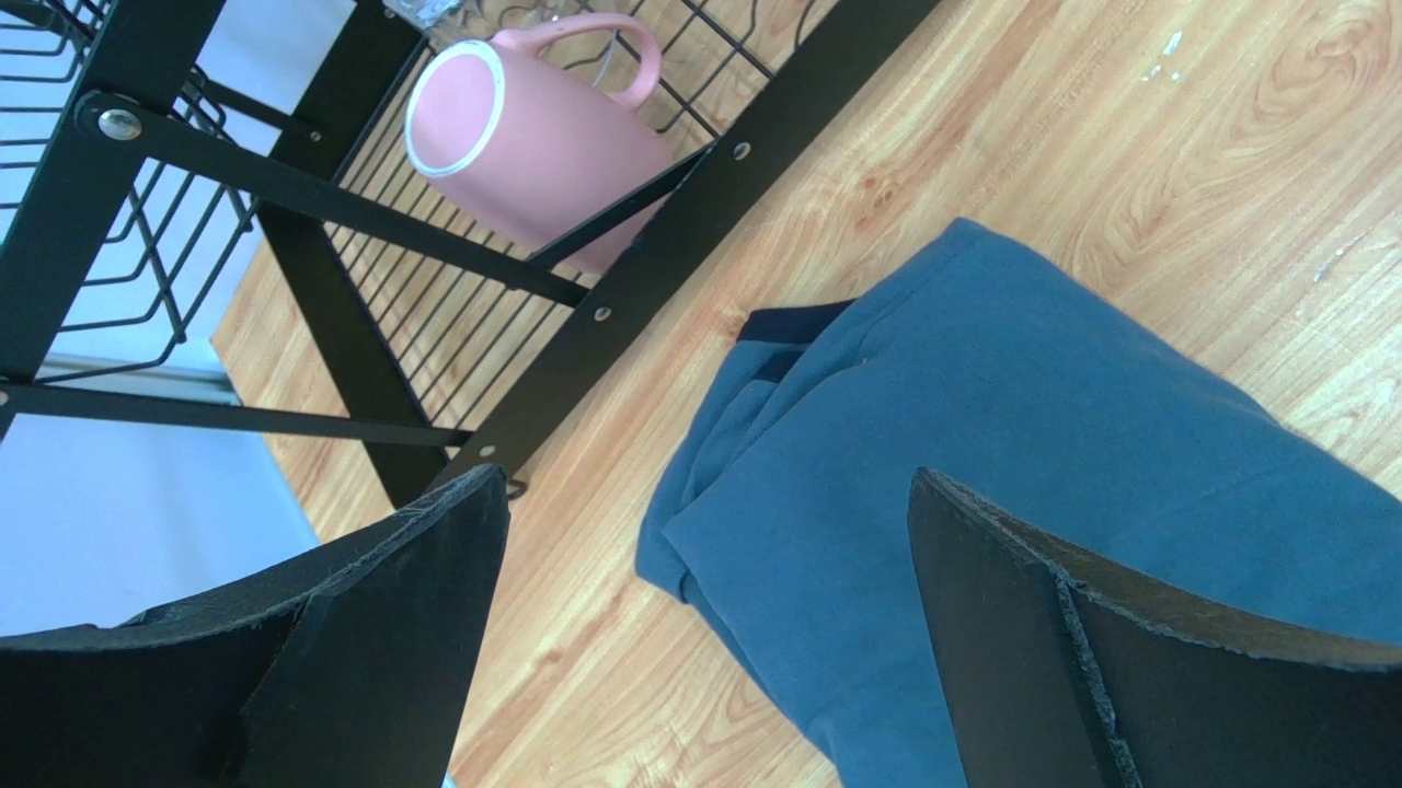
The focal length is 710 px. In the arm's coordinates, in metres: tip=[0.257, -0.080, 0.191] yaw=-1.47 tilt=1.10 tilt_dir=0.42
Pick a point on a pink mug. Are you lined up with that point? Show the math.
Pink mug: pixel (532, 146)
Going straight down, the gripper lands at: (931, 497)
Gap right in the picture ≈ -0.123 m
Gap up in the picture ≈ 0.137 m
Picture right, in the arm's axes = (cos(yaw), sin(yaw)) = (cos(-1.47), sin(-1.47)) = (0.101, -0.995)
Picture up, in the arm's axes = (-sin(yaw), cos(yaw)) = (0.995, 0.101)
Move = gap right × picture right + gap up × picture up = -0.123 × (0.101, -0.995) + 0.137 × (0.995, 0.101) = (0.124, 0.136) m
New position = tip + move = (0.257, -0.080) + (0.124, 0.136) = (0.381, 0.056) m
Length of the move = √(0.124² + 0.136²) = 0.184 m
Lined up (within 0.02 m)? 0.184 ≥ 0.02, so no
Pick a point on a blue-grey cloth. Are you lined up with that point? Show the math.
Blue-grey cloth: pixel (980, 375)
Going straight down, the gripper lands at: (931, 497)
Gap right in the picture ≈ 0.031 m
Gap up in the picture ≈ 0.044 m
Picture right, in the arm's axes = (cos(yaw), sin(yaw)) = (cos(-1.47), sin(-1.47)) = (0.101, -0.995)
Picture up, in the arm's axes = (-sin(yaw), cos(yaw)) = (0.995, 0.101)
Move = gap right × picture right + gap up × picture up = 0.031 × (0.101, -0.995) + 0.044 × (0.995, 0.101) = (0.047, -0.026) m
New position = tip + move = (0.257, -0.080) + (0.047, -0.026) = (0.304, -0.106) m
Length of the move = √(0.047² + (-0.026)²) = 0.054 m
Lined up (within 0.02 m)? 0.054 ≥ 0.02, so no
